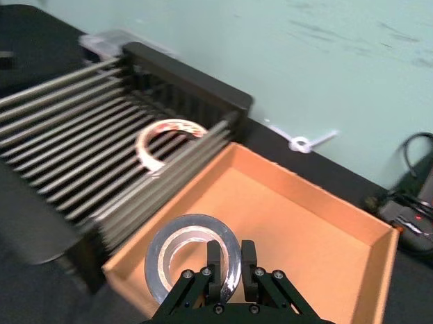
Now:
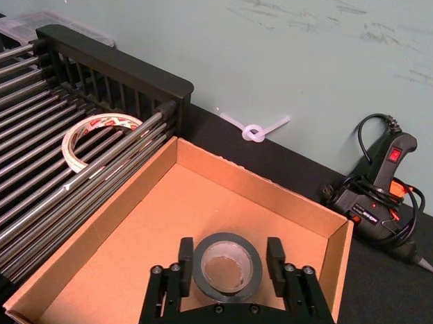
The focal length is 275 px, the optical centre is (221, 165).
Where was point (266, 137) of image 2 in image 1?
[312, 149]
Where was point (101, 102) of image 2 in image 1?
[167, 109]
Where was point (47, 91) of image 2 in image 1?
[122, 97]
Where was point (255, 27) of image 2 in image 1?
[312, 50]
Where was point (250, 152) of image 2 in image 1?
[297, 161]
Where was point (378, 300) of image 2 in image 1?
[420, 306]
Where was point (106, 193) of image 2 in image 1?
[178, 186]
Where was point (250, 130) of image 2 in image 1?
[298, 142]
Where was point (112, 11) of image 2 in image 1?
[180, 31]
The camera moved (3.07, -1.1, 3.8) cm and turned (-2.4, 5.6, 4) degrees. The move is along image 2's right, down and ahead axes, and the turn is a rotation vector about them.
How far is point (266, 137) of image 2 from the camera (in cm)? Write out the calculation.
Same point in image 1: (312, 149)
Lens distortion: small
With the camera's turn undone = (312, 149) rotated by (2.4, -5.6, -4) degrees = (282, 133)
Shift in x = 282 − 266 = 16 px
Pixels from centre = 282 − 221 = 61 px
Depth = (focal length × move right − pixels from centre × move ahead) ÷ shift = (275 × 3.07 − 61 × 3.8) ÷ 16 = (844.25 − 231.8) ÷ 16 = 612.45 ÷ 16 = 38.3 cm
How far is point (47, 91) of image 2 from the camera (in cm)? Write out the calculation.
Same point in image 1: (122, 97)
Lens distortion: small
With the camera's turn undone = (122, 97) rotated by (2.4, -5.6, -4) degrees = (84, 90)
Shift in x = 84 − 47 = 37 px
Pixels from centre = 84 − 221 = -137 px
Depth = (focal length × move right − pixels from centre × move ahead) ÷ shift = (275 × 3.07 − (-137) × 3.8) ÷ 37 = (844.25 − (-520.6)) ÷ 37 = 1364.85 ÷ 37 = 36.9 cm
